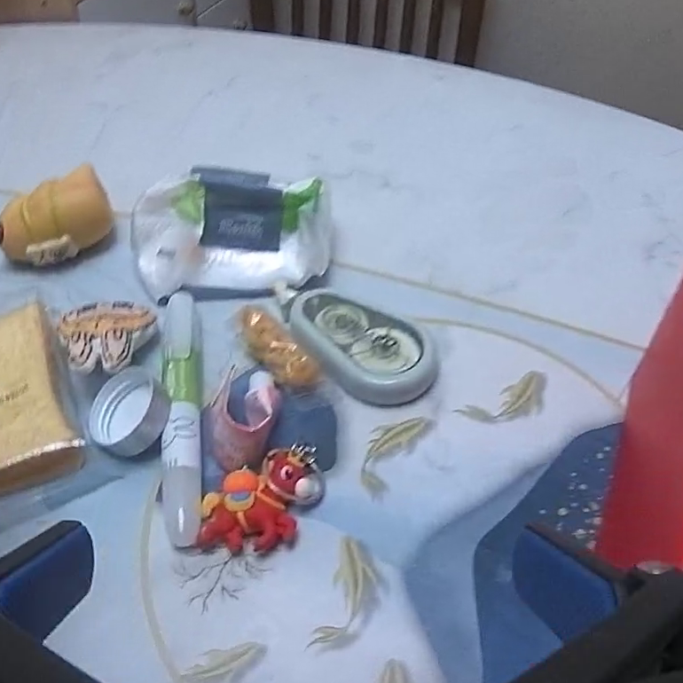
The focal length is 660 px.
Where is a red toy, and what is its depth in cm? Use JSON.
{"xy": [254, 503], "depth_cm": 26.9}
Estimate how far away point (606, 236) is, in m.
0.399
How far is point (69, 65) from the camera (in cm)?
59.2
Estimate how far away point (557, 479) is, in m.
0.288
